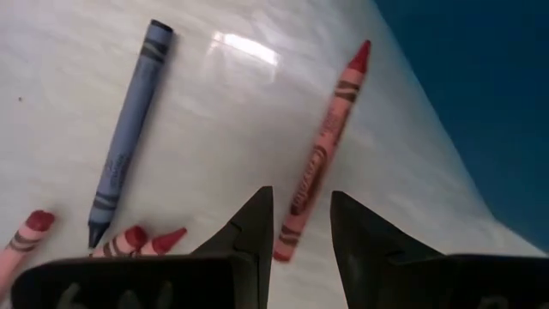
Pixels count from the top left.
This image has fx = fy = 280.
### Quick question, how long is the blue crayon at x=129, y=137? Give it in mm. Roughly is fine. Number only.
94

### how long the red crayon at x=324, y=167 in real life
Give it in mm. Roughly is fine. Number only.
92

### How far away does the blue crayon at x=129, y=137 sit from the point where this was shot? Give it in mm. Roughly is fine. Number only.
107

